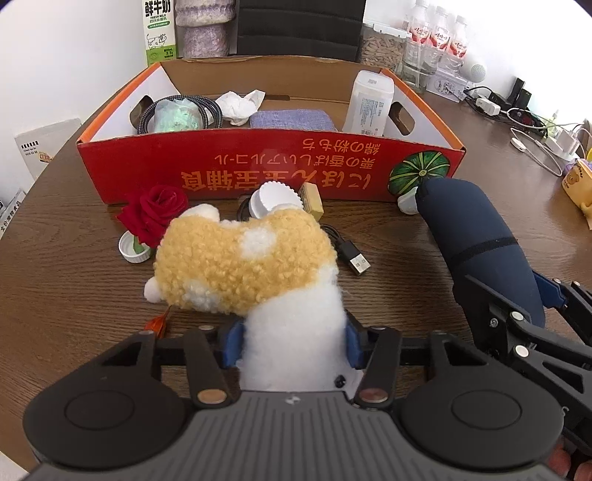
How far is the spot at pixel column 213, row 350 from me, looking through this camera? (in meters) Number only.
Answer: 0.09
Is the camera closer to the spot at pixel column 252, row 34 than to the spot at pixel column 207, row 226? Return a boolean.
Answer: False
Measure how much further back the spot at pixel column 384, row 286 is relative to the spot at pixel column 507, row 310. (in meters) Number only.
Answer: 0.08
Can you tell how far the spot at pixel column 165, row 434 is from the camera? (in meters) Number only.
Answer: 0.04
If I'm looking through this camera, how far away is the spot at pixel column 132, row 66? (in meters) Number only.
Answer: 0.54
